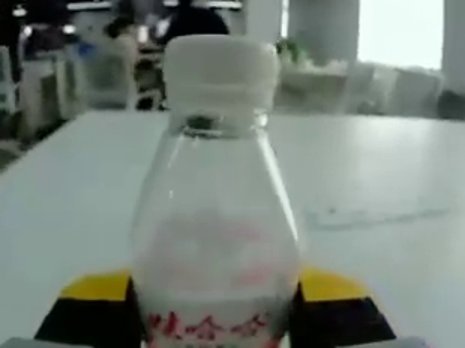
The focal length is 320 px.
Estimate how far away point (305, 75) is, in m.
3.180
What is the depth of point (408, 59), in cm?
308.3
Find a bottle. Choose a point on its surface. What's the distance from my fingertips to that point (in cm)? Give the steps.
Where the fingertips would meet: pixel (204, 258), depth ≈ 12.4 cm
Bottle: pixel (216, 248), depth ≈ 8.0 cm
Forward = object depth - fingertip depth = 8.0 - 12.4 = -4.4 cm
Right of the fingertips ≈ 0.4 cm
Down from the fingertips ≈ -2.1 cm
Straight-line distance = √(forward² + right² + down²) = √((-4.4)² + 0.4² + (-2.1)²) = 4.9 cm
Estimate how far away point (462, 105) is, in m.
1.942
